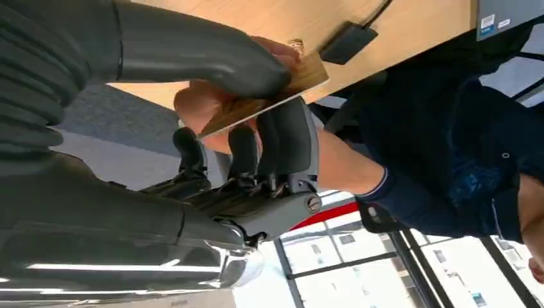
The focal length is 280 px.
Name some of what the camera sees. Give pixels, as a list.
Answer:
- card [301, 79]

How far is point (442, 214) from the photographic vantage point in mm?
515
